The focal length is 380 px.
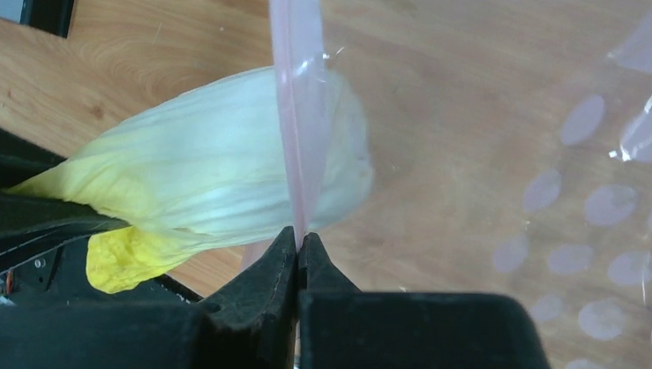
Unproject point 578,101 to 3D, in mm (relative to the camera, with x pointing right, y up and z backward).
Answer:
(174, 58, -265)

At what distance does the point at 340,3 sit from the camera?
309 millimetres

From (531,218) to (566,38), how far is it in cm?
12.7

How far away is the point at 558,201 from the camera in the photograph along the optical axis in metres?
0.271

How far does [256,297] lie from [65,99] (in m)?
0.425

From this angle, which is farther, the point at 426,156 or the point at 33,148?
the point at 426,156

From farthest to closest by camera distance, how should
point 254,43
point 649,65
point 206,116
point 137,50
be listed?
point 137,50 → point 254,43 → point 649,65 → point 206,116

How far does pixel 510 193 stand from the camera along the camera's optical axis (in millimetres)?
279

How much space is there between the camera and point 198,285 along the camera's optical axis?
0.356 metres

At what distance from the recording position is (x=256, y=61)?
0.331 meters

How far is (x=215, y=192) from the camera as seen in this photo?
14.6cm

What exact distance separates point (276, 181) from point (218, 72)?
23.3 cm

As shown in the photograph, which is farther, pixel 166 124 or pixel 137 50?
pixel 137 50

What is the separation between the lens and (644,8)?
10.00 inches

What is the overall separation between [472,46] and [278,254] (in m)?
0.242

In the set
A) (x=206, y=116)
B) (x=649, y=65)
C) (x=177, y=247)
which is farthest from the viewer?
(x=649, y=65)

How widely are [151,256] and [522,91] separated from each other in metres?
0.268

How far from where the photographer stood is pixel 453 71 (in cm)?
28.7

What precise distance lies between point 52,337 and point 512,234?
29.7 centimetres

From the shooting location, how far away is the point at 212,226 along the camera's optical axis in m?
0.155

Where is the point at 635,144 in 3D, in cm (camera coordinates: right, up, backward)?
(20.7, 2.7, -25.7)

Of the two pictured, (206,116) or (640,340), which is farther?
(640,340)

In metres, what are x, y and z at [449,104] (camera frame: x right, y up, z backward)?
(0.093, 0.060, -0.289)
